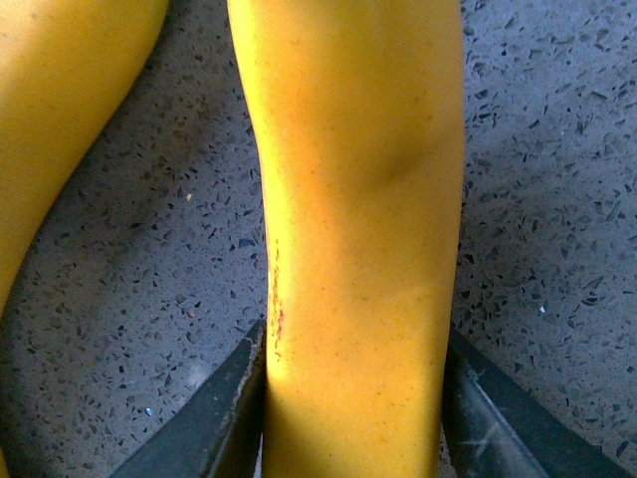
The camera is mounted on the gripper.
### How much distance separates the camera from the surface at x=126, y=368? Don't use digits.
One hundred fourteen millimetres

### How much distance lies between the surface at x=42, y=286 and the surface at x=616, y=445, point to point? Don't use digits.
One hundred sixty-one millimetres

### What's the straight distance from the surface at x=575, y=32 over to the surface at x=364, y=416? Don't use digits.
One hundred one millimetres

### Please identify which of the surface at x=616, y=445 and the surface at x=503, y=387 is nearest the camera.
The surface at x=503, y=387

### Let me know the depth of the surface at x=418, y=452. Don't use digits.
Seventy-three millimetres

### What's the z-distance of the surface at x=575, y=32 from the camera? Don't use digits.
Ninety-five millimetres

### I'm trying to tell which is farther from the camera, the surface at x=42, y=286 or the surface at x=364, y=416.
The surface at x=42, y=286

